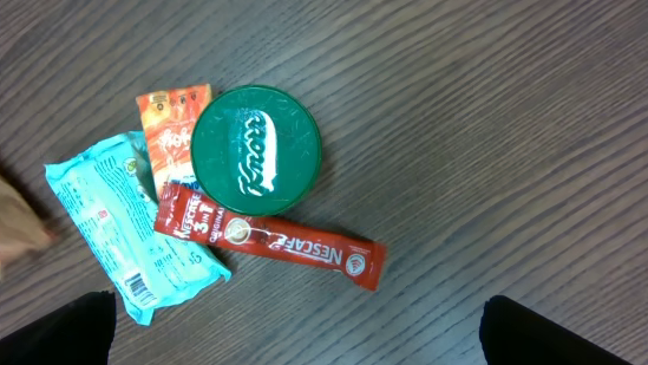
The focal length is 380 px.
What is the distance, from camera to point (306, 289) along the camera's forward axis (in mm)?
281

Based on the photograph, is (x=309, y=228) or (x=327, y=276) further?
(x=327, y=276)

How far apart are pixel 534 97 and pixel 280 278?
219 millimetres

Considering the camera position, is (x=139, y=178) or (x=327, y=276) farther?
(x=327, y=276)

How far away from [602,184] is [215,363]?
12.05 inches

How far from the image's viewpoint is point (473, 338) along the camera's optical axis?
0.285 metres

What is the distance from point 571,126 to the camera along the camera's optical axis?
0.273 m

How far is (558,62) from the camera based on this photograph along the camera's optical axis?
26.9 cm

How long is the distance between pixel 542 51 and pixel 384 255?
0.177 metres

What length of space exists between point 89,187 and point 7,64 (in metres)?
0.118

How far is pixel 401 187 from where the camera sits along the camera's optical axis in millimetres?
275

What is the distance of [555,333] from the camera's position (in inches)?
2.92

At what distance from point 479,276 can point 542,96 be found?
0.133 metres

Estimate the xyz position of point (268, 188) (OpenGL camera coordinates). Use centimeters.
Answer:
(-2.8, -0.3, -19.1)

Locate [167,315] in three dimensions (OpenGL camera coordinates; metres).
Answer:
(-0.118, -0.100, -0.281)

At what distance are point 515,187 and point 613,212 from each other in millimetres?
70

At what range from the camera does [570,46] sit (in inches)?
10.54

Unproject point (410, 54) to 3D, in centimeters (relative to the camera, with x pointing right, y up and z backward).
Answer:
(5.9, 8.8, -26.7)

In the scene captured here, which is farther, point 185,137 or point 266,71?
point 266,71

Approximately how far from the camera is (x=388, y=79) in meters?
0.268

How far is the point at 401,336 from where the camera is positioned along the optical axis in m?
0.285
